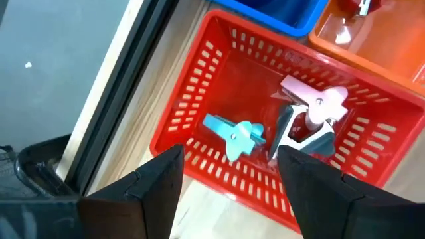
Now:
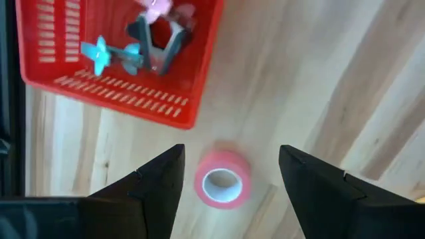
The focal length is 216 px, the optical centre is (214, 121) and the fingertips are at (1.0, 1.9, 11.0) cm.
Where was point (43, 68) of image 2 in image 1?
[168, 137]
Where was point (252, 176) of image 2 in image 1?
out of view
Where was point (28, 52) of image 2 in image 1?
[166, 122]
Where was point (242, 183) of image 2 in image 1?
out of view
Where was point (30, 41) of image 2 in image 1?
[172, 111]
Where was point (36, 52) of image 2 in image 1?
[171, 121]
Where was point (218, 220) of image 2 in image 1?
out of view
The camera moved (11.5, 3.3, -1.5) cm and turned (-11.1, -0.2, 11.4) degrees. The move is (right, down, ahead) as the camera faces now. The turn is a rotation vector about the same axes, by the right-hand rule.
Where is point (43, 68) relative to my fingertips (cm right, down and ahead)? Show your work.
Same point in image 1: (168, 137)
Lens distortion: small
Without the rotation = (168, 137) rotated by (11.1, 0.2, -11.4) degrees = (169, 104)
Shift in x = 169 - 43 = 126 px
Pixels from centre = 169 - 214 = -45 px
Depth = (focal length * move right - pixels from centre * move ahead) / shift = (216 * 11.5 - (-45) * (-1.5)) / 126 = (2484 - 67.5) / 126 = 2416.5 / 126 = 19.2 cm
Right of the camera ~ -15.4 cm
Down from the camera ~ -4.8 cm
Offset = (right, down, depth) - fingertips = (-15.4, -4.8, 19.2) - (1.0, 1.9, 11.0) = (-16.4, -6.7, 8.2) cm
If I closed now, would that point be between the fingertips? no
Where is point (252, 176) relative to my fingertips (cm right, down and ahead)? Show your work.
Same point in image 1: out of view, so can't triangulate
Depth by eye ~ 24.2 cm
Right of the camera = (x - centre x) * depth / focal length = (252 - 214) * 24.2 / 216 = 4.3 cm
Down from the camera = (y - centre y) * depth / focal length = (176 - 121) * 24.2 / 216 = 6.2 cm
Offset = (right, down, depth) - fingertips = (4.3, 6.2, 24.2) - (1.0, 1.9, 11.0) = (3.3, 4.3, 13.2) cm
If I closed now, would that point be between the fingertips? no
